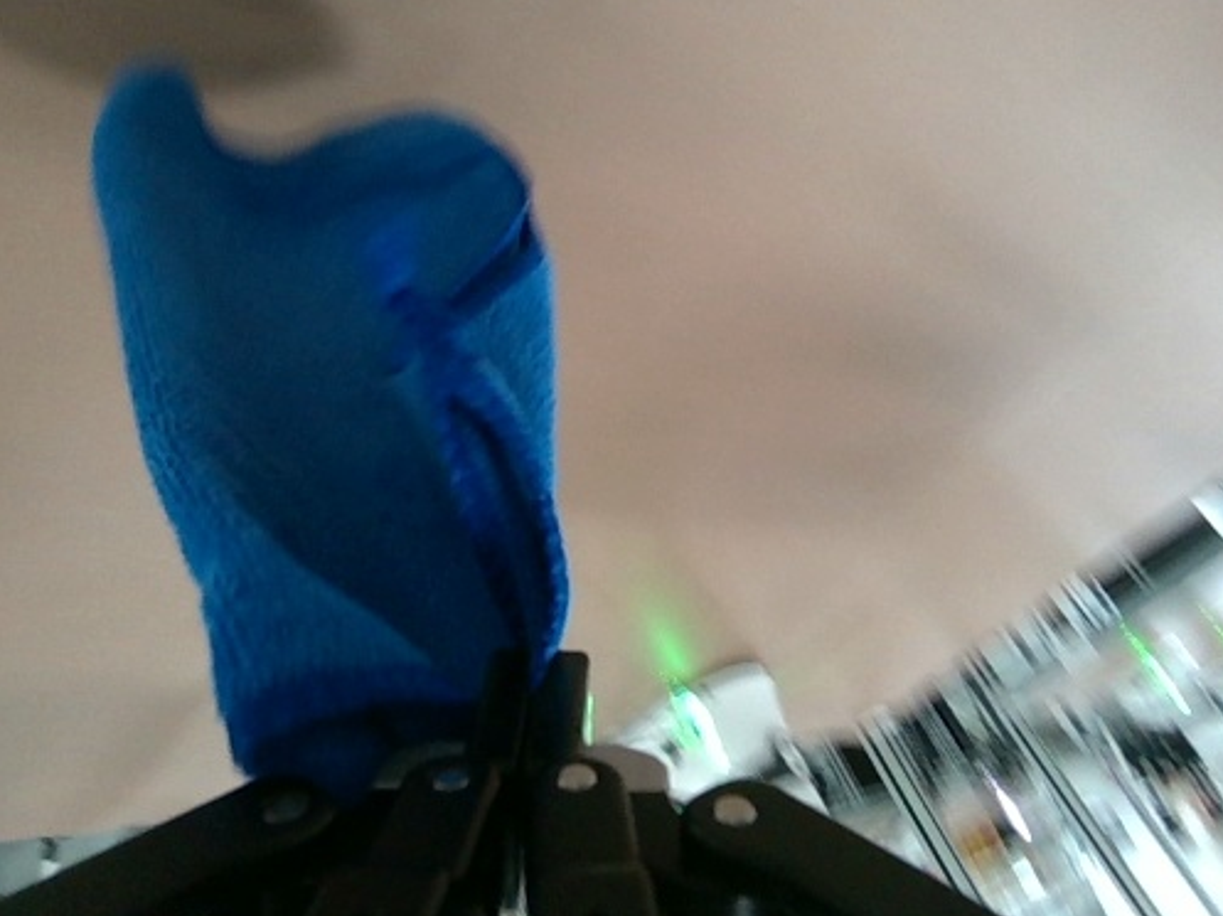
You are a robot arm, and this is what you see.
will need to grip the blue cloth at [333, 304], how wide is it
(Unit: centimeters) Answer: The estimated width of the blue cloth at [333, 304] is 8.0 centimeters.
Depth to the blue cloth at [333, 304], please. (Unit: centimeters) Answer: The z-distance from the camera to the blue cloth at [333, 304] is 20.4 centimeters.
